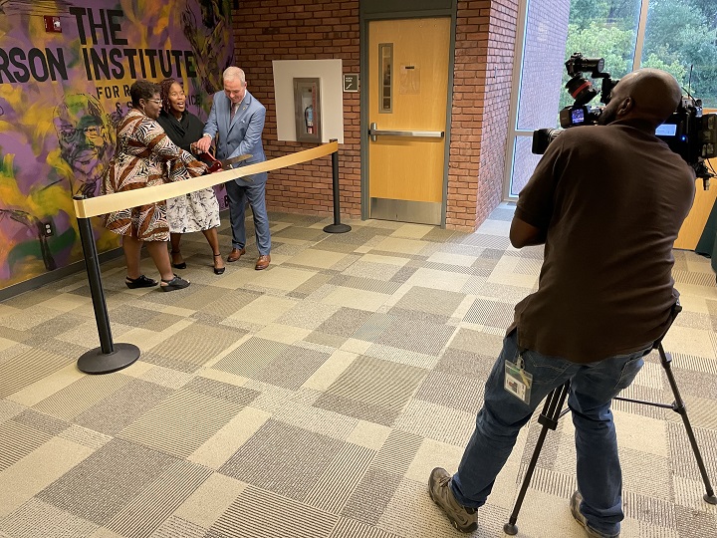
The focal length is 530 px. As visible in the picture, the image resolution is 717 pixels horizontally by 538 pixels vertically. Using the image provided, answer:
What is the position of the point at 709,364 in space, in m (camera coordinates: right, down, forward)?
(1.96, 0.53, 2.99)

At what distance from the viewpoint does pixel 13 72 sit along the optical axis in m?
3.76

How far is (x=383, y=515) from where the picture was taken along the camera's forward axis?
200cm

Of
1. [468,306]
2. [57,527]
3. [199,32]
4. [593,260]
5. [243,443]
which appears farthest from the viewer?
[199,32]

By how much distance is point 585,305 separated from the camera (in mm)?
1403

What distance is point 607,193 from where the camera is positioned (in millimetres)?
1317

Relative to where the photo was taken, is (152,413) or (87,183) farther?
(87,183)

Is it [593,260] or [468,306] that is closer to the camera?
[593,260]

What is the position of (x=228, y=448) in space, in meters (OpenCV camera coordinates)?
(-0.58, 0.80, 2.37)

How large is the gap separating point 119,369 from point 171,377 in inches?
13.0

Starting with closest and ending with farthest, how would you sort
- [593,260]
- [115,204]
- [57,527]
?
[593,260] < [57,527] < [115,204]

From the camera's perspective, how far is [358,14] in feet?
17.2

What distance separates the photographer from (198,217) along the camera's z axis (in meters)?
4.20

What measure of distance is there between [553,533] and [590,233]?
1186mm

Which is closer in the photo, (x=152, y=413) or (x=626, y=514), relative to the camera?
(x=626, y=514)

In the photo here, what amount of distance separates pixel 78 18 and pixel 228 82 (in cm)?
134

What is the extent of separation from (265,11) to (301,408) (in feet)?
15.2

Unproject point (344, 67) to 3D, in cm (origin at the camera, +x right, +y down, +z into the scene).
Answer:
(-15, -206, 547)

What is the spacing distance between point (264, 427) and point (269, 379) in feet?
1.37

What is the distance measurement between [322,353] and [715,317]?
261cm

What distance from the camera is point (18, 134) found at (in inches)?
152

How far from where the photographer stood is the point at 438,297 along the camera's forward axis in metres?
3.88

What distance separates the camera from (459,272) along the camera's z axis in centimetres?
435
